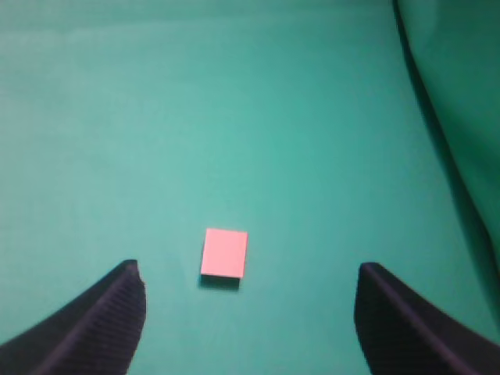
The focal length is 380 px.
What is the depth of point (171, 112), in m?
0.307
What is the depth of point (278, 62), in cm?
32.7
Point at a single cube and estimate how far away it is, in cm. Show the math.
Location: (224, 253)
Endpoints: (222, 276), (227, 230)
Size in pixels = sqrt((227 - 222)^2 + (276 - 230)^2) = 46 px
Physical size ≈ 3.2 cm
Depth = focal length * physical size / size in pixels = 380 * 3.2 / 46 = 26.4 cm
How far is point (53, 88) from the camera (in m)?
0.301
